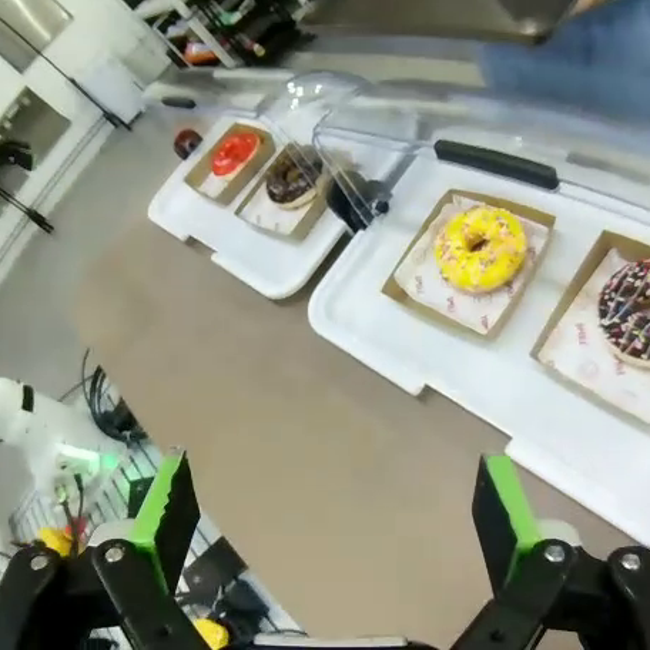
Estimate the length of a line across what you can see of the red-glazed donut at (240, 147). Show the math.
True size ≈ 9.4 cm
Edges: (213, 173), (253, 132)
Size in pixels = √((253 − 213)² + (173 − 132)²) = 57 px
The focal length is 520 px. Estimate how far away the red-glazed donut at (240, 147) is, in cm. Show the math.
Distance = focal length × true size / size in pixels = 520 × 9.4 / 57 = 85.8 cm
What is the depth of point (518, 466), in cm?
39.6
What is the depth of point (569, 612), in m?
0.083
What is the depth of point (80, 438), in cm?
87.4
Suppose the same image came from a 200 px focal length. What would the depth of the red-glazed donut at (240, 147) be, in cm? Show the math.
Distance = focal length × true size / size in pixels = 200 × 9.4 / 57 = 33.0 cm
